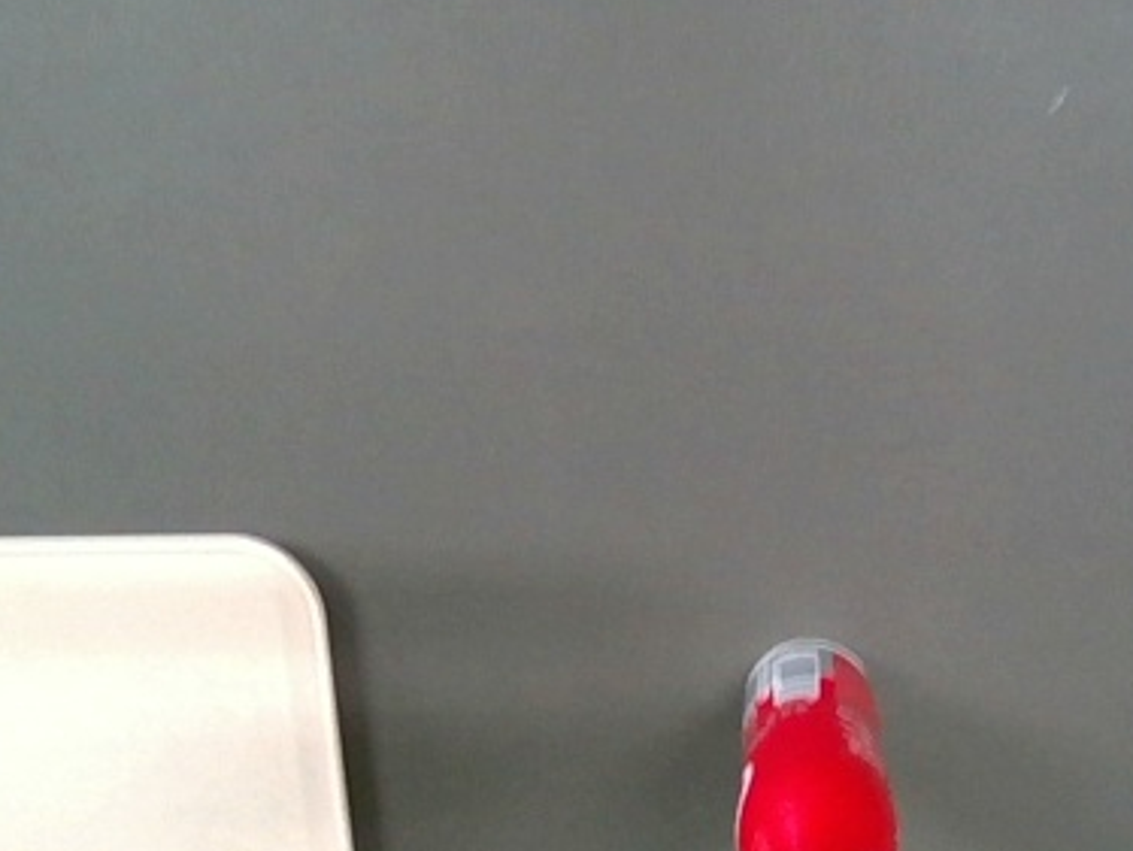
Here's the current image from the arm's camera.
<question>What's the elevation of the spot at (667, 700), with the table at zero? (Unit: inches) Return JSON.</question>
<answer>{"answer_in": 0.0}</answer>
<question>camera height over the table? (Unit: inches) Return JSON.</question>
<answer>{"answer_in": 17.4}</answer>
